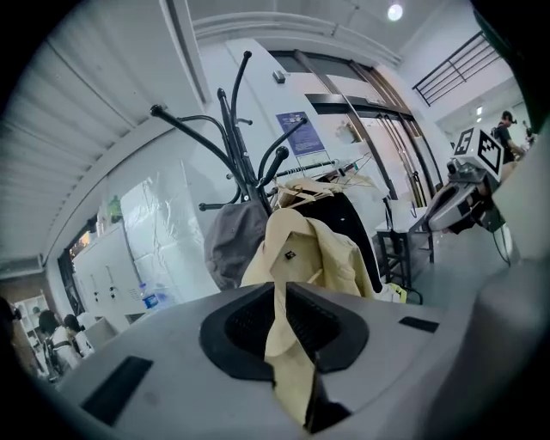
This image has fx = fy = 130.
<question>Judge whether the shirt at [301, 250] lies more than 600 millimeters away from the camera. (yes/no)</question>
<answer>No.</answer>
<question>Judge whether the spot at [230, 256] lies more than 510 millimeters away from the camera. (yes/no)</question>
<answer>No.</answer>
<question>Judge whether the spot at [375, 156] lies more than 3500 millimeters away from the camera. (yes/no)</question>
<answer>No.</answer>
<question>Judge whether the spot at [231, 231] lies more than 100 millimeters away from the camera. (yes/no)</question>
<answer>Yes.</answer>
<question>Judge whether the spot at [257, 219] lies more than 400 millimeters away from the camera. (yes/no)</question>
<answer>No.</answer>
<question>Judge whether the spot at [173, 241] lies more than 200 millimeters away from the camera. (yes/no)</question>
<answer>Yes.</answer>
